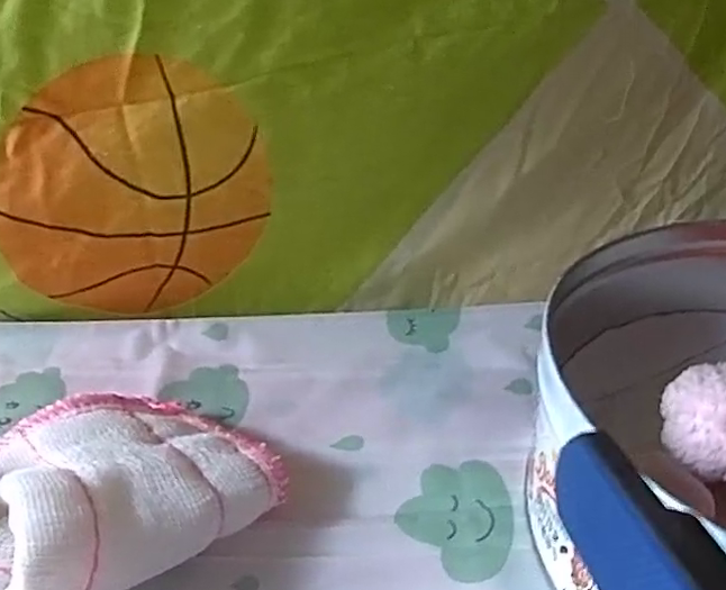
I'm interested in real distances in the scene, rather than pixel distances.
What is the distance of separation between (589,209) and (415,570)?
23.7 centimetres

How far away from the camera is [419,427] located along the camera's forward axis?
296 mm

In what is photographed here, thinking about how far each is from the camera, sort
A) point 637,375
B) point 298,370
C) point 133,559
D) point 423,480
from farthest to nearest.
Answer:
point 298,370, point 637,375, point 423,480, point 133,559

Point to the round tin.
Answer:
[557, 374]

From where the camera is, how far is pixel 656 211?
38.2 cm

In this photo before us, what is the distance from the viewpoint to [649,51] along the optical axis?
13.02 inches

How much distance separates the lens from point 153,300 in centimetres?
36.8

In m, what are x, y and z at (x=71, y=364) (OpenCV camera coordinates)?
(-0.155, 0.039, 0.343)

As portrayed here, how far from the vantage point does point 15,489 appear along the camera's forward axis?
0.192 m

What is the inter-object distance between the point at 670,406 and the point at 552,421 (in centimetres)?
3.9

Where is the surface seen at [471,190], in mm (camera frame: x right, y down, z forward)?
(58, -55, 359)

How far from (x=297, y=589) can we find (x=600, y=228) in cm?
26.9

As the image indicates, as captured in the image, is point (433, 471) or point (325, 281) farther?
point (325, 281)

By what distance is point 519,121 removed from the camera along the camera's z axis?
34.0cm

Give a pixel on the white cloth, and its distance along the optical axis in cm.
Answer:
(119, 504), 20.5 cm

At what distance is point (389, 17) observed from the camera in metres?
0.292

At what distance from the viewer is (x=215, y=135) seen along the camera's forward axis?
0.308m

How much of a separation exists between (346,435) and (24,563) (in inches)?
5.97

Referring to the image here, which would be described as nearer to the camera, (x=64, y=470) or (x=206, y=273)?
(x=64, y=470)
